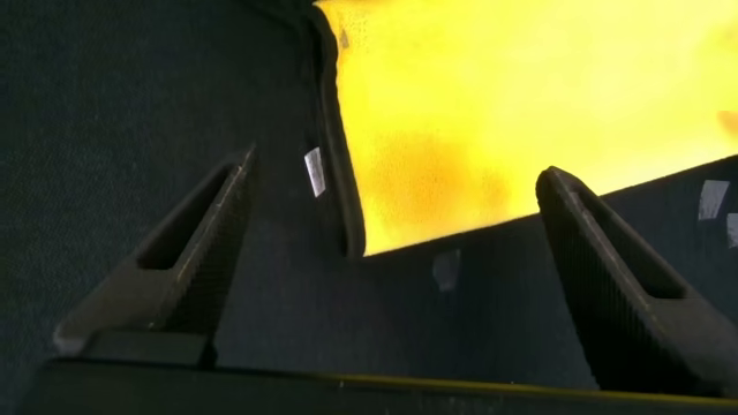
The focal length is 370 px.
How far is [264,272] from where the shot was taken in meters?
0.22

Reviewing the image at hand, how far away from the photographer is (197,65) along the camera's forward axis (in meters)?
0.20

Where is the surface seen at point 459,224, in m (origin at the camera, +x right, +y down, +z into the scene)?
(0.057, 0.011, 0.216)

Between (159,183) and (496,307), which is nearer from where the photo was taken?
(159,183)

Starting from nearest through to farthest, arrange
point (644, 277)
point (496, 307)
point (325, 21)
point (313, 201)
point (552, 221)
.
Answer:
point (644, 277) → point (552, 221) → point (325, 21) → point (313, 201) → point (496, 307)

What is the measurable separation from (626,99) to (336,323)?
0.23 m

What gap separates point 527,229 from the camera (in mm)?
249

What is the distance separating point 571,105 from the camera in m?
0.23

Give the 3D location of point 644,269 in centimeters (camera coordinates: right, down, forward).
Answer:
(6.3, 1.4, 8.2)

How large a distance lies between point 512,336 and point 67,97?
0.31 m

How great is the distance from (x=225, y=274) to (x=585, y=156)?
0.23 metres

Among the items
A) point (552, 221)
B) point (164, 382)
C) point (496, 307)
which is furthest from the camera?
point (496, 307)

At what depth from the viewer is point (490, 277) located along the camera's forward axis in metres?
0.25

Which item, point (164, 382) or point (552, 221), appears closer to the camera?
point (164, 382)

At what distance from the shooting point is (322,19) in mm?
187

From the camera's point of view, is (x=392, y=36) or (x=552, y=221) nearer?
(x=552, y=221)

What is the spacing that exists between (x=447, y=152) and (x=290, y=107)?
0.308 feet

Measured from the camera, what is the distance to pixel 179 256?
0.266 feet

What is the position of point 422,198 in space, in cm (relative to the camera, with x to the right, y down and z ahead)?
(3.4, -0.4, 21.1)

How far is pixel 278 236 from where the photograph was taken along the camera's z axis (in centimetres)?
22.2

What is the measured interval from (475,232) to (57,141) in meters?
0.25

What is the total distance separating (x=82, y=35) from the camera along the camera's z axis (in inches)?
7.58

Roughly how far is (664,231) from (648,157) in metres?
0.06
